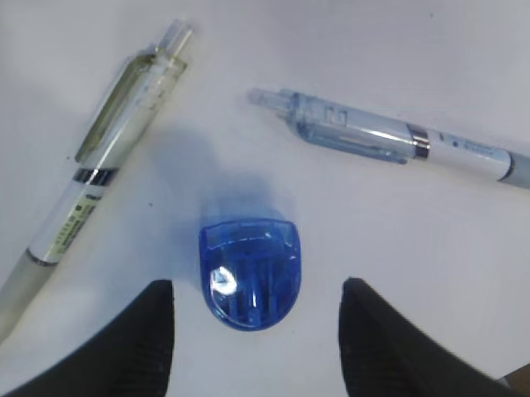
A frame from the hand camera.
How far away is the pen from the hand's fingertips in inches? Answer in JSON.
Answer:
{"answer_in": 2.8}
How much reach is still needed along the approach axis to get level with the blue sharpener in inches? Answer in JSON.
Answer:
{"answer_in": 1.2}
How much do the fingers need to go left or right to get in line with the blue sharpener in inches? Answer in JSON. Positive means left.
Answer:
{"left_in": 0.1}
